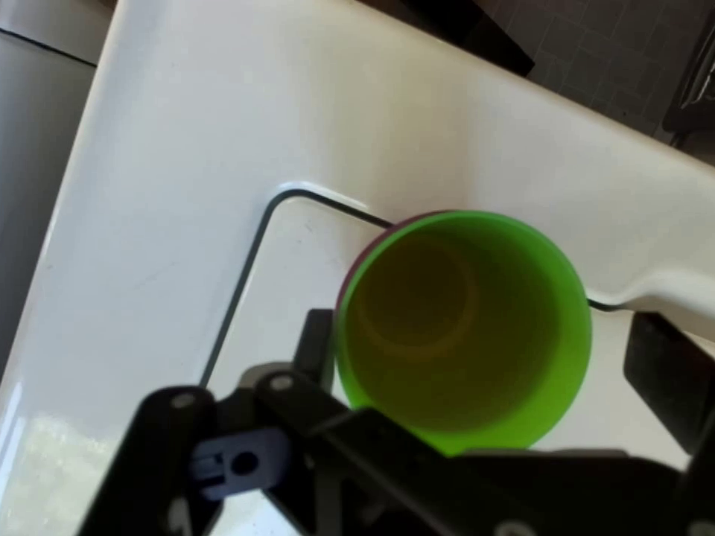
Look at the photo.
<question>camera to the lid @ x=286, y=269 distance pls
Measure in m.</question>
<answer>I'd estimate 0.259 m.</answer>
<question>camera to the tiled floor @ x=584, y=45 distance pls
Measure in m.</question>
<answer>I'd estimate 1.068 m.</answer>
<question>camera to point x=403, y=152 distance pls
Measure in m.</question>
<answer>I'd estimate 0.249 m.</answer>
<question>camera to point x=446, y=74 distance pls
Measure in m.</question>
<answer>I'd estimate 0.242 m.</answer>
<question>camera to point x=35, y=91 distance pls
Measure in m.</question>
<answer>I'd estimate 0.306 m.</answer>
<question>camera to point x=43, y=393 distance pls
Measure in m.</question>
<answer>I'd estimate 0.260 m.</answer>
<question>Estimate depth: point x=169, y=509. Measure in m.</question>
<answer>Approximately 0.082 m.</answer>
